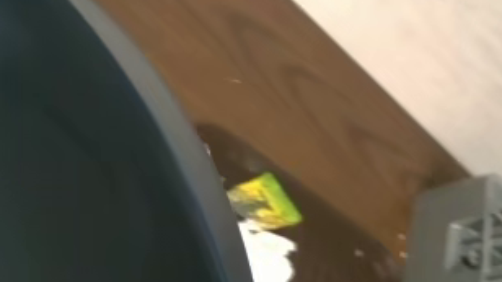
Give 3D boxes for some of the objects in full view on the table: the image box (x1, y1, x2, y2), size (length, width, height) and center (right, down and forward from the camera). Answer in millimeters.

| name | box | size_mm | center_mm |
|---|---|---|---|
| yellow green packet | [228, 173, 303, 230] | [64, 52, 24] | [11, 59, 490] |

